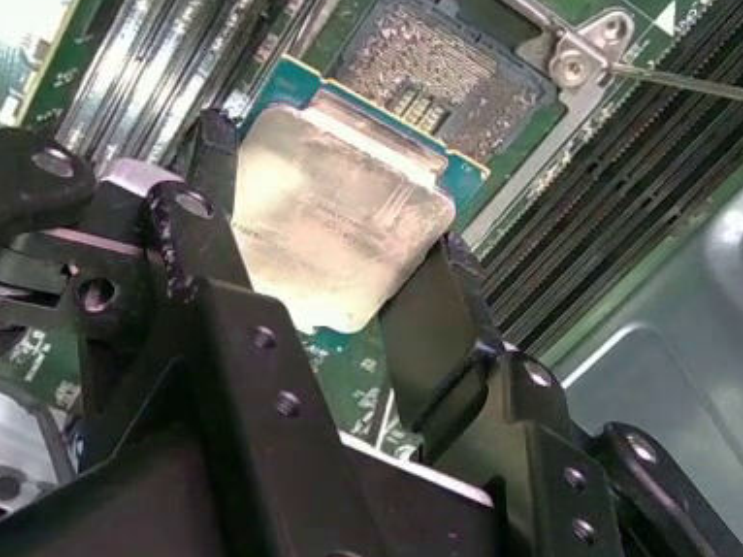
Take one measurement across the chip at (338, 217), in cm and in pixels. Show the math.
Physical size ≈ 4.1 cm
Endpoints: (237, 158), (418, 264)
Size in the image = sqrt((418 - 237)^2 + (264 - 158)^2) = 210 px
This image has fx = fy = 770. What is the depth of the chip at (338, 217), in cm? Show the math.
Depth = focal length * physical size / size in the image = 770 * 4.1 / 210 = 15.0 cm
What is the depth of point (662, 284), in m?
0.222
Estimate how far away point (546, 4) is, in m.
0.182
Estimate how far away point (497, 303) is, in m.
0.229
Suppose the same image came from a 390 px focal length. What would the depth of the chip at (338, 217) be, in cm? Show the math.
Depth = focal length * physical size / size in the image = 390 * 4.1 / 210 = 7.6 cm
